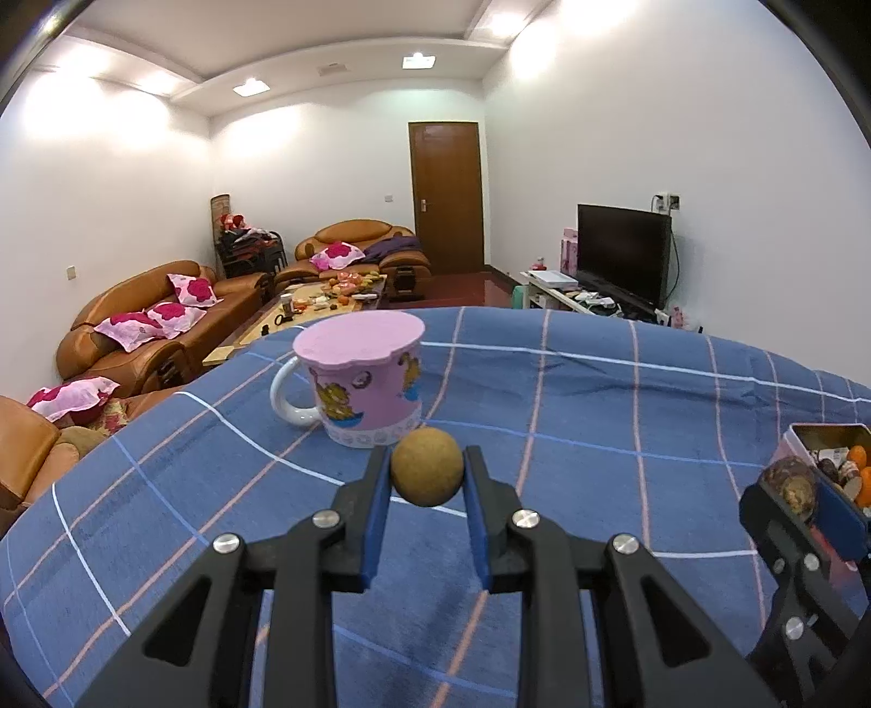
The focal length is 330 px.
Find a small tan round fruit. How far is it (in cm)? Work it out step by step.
Position in the image: (428, 458)
Endpoints: (391, 467), (463, 467)
Size in the image = 463 − 391 = 72 px
Real size ≈ 2.4 cm
Depth = focal length × real size ÷ size in the image = 330 × 2.4 ÷ 72 = 11.0 cm
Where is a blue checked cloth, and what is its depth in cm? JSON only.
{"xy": [636, 428], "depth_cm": 23.7}
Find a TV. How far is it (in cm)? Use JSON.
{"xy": [621, 244], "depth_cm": 143.0}
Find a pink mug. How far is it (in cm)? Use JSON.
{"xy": [361, 360], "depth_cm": 21.1}
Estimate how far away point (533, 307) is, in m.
2.26
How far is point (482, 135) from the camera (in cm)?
348.0
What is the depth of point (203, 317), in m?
2.10
